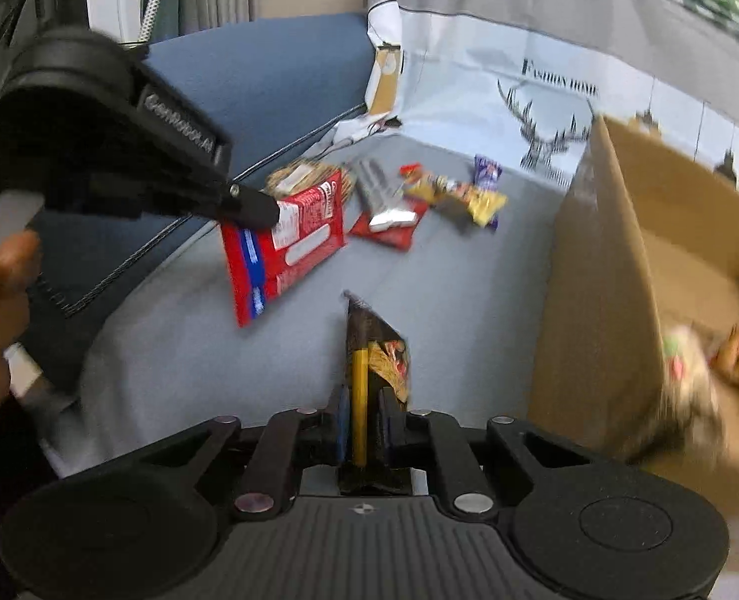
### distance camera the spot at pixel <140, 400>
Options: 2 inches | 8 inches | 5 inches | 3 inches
8 inches

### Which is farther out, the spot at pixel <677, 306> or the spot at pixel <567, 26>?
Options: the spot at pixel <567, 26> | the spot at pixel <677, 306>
the spot at pixel <567, 26>

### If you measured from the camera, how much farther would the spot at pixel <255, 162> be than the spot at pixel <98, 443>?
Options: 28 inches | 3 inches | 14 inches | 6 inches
6 inches

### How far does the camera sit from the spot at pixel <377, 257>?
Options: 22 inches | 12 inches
12 inches

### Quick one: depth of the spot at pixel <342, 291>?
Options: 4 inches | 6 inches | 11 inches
11 inches

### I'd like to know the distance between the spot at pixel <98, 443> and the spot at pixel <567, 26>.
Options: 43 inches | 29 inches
29 inches

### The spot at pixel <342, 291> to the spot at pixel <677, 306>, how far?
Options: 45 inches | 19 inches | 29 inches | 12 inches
12 inches

